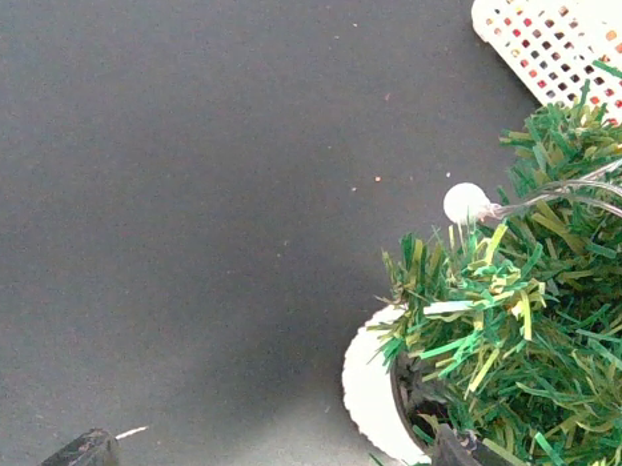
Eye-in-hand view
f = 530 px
Query: If the image were cropped to keep only x >= width / 2, would the tree at pixel (569, 354) be cut out?
Result: no
Query: Would someone who claims the tree at pixel (569, 354) lies left of the image centre be mistaken?
Result: yes
Query: In a Cartesian frame with y pointing up over the image, would subtracting the y of the white bulb at pixel (466, 203) from the y of the tree at pixel (569, 354) give a negative or positive number?
Result: negative
